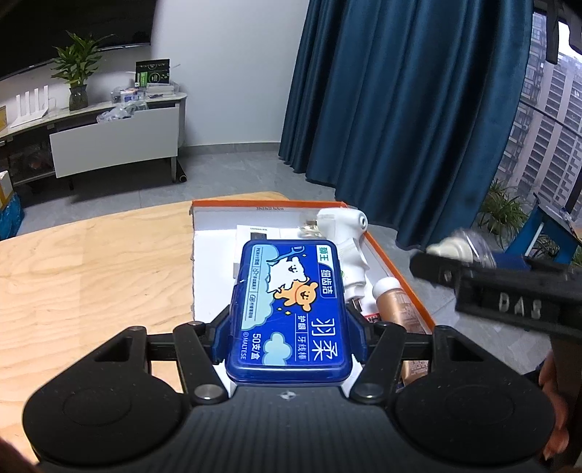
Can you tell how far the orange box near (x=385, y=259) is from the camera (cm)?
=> About 32.1 cm
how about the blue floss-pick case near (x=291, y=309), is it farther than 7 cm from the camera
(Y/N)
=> Y
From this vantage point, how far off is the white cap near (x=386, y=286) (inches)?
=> About 10.8 in
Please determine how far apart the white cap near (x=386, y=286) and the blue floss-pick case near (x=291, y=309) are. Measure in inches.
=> About 7.1 in
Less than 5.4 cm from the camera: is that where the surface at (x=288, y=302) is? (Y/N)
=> N
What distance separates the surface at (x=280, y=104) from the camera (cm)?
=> About 163.3 cm
